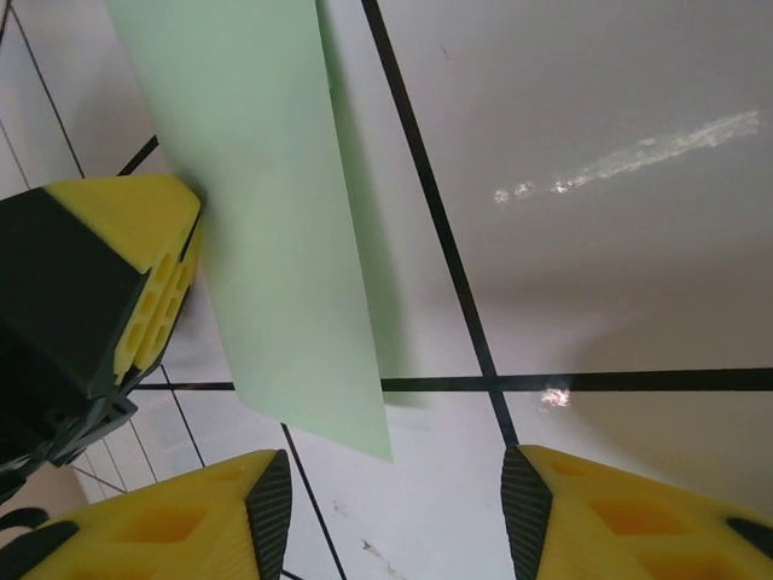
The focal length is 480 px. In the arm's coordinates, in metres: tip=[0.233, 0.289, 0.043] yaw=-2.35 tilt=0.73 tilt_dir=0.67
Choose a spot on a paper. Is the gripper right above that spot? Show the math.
Paper: pixel (232, 77)
Where the gripper would land: (481, 400)
Offset right in the picture ≈ -0.084 m
Offset up in the picture ≈ 0.075 m
Picture right, in the arm's axes = (cos(yaw), sin(yaw)) = (cos(-2.35), sin(-2.35)) = (-0.703, -0.711)
Picture up, in the arm's axes = (-sin(yaw), cos(yaw)) = (0.711, -0.703)
Move = offset right × picture right + offset up × picture up = -0.084 × (-0.703, -0.711) + 0.075 × (0.711, -0.703) = (0.112, 0.007) m
New position = tip + move = (0.233, 0.289) + (0.112, 0.007) = (0.345, 0.296) m
Distance to move = √(0.112² + 0.007²) = 0.112 m
Lined up (within 0.02 m)? 0.112 ≥ 0.02, so no
